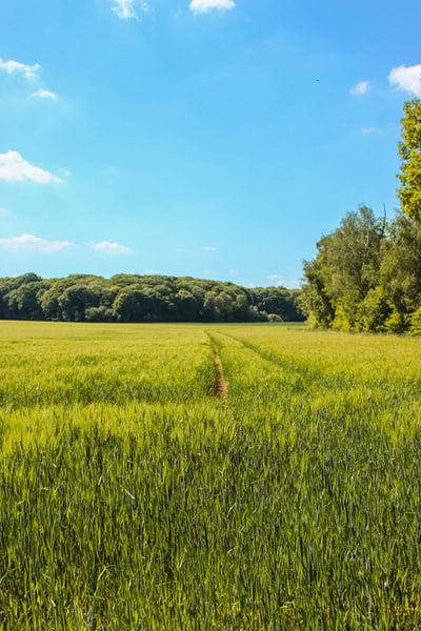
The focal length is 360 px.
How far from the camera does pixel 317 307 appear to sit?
69.2 metres

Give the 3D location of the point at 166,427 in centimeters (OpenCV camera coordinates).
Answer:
(-58, 148, 471)

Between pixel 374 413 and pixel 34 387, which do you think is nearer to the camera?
pixel 374 413

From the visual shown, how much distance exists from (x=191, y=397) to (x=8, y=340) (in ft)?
101

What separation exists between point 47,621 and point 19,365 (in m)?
14.4

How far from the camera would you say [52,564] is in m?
2.35

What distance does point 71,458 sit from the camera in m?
3.72

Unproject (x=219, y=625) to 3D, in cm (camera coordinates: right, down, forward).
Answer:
(5, 167, 192)

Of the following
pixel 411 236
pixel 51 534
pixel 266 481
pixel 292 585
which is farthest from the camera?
pixel 411 236

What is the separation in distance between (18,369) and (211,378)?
6867 mm

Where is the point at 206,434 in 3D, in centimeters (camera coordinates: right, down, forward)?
(-5, 149, 444)

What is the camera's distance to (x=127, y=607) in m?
1.85

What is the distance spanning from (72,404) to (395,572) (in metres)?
8.36

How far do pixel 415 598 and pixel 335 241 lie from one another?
60490 mm

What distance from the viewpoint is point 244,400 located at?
25.9 feet

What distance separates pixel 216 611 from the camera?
196 cm

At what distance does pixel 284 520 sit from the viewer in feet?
8.07

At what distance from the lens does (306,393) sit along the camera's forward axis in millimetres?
8469

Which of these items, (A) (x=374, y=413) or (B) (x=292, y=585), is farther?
(A) (x=374, y=413)

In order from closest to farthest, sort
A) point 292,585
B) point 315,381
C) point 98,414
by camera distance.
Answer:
point 292,585
point 98,414
point 315,381

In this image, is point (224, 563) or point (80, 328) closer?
point (224, 563)

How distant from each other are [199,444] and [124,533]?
6.04 feet

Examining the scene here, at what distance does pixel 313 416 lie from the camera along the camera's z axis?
5.74 m
